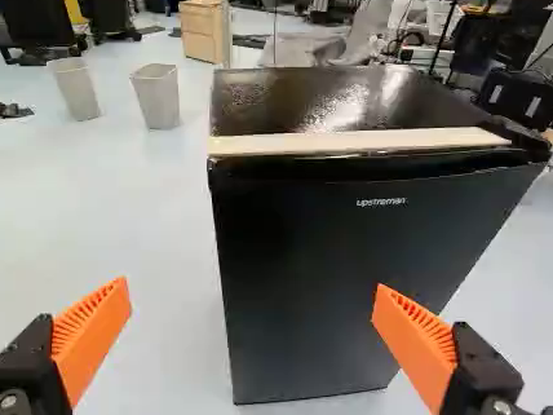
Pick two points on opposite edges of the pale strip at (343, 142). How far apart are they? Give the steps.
True span ≈ 42.2 cm
Edge pixels: (208, 148), (501, 137)
Span in the image = √((501 − 208)² + (148 − 137)²) = 293 px
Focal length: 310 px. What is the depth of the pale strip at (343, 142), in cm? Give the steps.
Depth = focal length × true span / span in the image = 310 × 42.2 / 293 = 44.6 cm
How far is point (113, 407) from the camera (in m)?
0.857
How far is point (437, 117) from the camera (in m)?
0.499
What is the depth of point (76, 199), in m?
1.586
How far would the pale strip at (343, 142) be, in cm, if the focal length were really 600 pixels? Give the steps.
Depth = focal length × true span / span in the image = 600 × 42.2 / 293 = 86.4 cm
